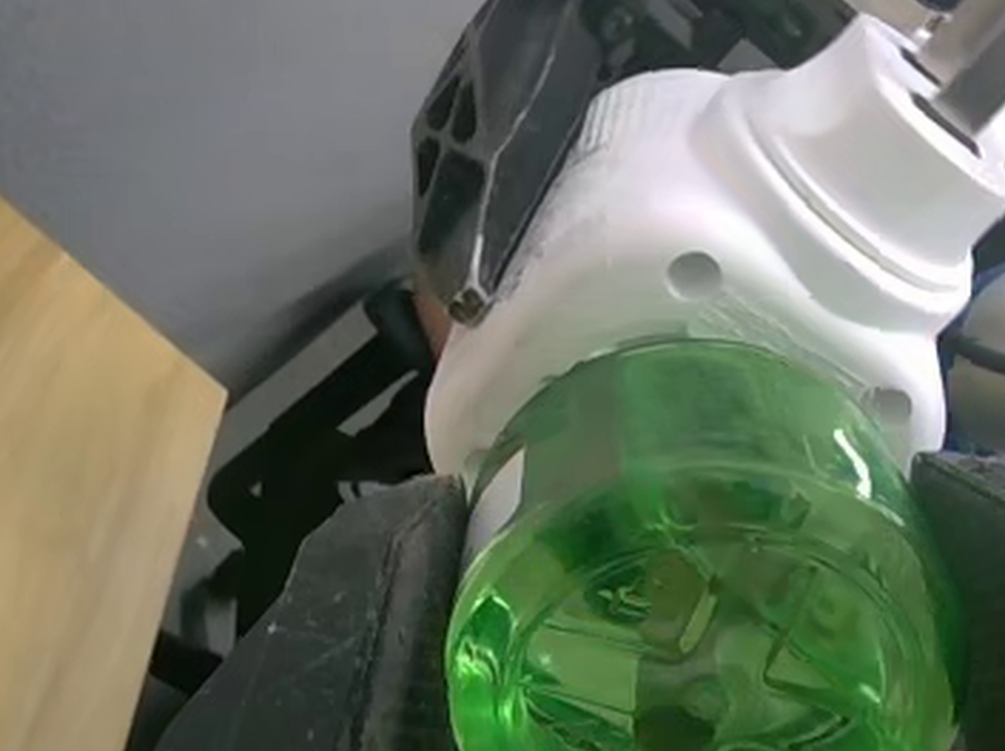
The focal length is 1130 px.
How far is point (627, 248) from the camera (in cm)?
10.7
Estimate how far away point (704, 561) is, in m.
0.086
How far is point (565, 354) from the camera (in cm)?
11.1
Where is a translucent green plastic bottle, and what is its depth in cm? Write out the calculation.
Pixel: (704, 647)
Opposite edges: (456, 610), (952, 610)
Apparent span = 952 - 456 = 496 px
True span ~ 3.8 cm
Depth = focal length * true span / apparent span = 1130 * 3.8 / 496 = 8.7 cm
